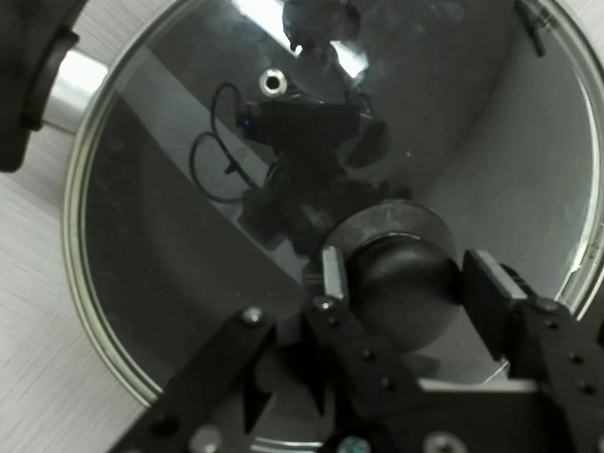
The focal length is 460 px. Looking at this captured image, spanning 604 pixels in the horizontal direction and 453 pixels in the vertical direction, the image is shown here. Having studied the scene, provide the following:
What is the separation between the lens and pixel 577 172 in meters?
0.217

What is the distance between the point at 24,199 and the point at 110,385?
0.148m

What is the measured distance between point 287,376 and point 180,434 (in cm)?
3.9

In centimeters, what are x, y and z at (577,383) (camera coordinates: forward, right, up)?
(8.8, 5.3, -3.0)

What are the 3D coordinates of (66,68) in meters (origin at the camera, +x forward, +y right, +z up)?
(0.178, -0.089, 0.060)

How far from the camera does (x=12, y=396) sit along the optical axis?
1.104 feet

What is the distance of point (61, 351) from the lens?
1.086 feet

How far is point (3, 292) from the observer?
31.1cm

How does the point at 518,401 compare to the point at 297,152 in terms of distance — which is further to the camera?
the point at 297,152

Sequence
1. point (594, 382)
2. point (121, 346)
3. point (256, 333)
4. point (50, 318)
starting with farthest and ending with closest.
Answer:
1. point (50, 318)
2. point (121, 346)
3. point (256, 333)
4. point (594, 382)

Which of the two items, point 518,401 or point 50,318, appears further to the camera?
point 50,318

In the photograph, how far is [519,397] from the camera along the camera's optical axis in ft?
0.306

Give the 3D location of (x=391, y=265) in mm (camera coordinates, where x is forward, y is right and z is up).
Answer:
(157, 31, -13)

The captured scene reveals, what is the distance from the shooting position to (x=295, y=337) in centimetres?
12.0

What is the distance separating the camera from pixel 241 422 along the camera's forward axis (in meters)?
0.100

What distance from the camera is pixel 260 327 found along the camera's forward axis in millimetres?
113

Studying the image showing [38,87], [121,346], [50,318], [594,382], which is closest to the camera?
[594,382]

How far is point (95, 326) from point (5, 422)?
0.217 metres

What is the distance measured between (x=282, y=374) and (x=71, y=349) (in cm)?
27.2

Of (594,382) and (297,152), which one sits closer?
(594,382)

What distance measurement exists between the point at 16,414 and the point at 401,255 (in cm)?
32.8

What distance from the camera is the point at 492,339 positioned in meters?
0.142

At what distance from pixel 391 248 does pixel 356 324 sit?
4.9 centimetres
